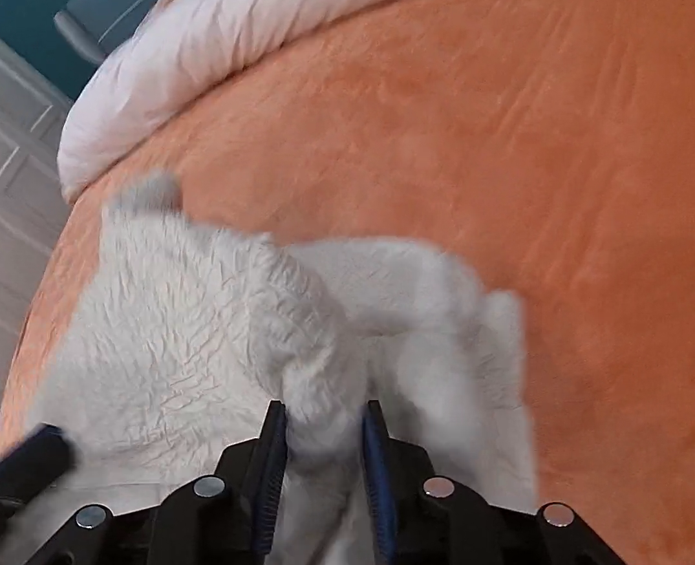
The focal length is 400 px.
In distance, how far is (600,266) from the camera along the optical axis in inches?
7.60

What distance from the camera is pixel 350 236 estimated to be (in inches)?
12.03

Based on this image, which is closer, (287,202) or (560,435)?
(560,435)

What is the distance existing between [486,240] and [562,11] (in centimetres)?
36.5

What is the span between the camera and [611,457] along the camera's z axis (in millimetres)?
141

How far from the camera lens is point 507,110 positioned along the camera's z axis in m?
0.297

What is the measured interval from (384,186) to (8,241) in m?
1.677

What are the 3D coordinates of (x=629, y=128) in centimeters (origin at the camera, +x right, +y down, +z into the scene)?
(21.3, -11.9, 22.7)

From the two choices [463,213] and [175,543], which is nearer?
[175,543]

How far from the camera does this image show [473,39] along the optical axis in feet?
1.265

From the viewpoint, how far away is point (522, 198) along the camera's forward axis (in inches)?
9.71

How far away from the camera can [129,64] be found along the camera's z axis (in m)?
0.718

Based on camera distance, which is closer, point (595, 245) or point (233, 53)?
point (595, 245)

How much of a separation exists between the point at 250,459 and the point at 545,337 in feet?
0.554

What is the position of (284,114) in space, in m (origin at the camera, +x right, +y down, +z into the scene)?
(-0.081, -0.226, 0.492)

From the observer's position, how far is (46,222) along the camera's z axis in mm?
1414

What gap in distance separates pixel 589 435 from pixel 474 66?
358 mm

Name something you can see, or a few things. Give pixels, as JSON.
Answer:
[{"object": "white garment", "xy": [197, 327]}]
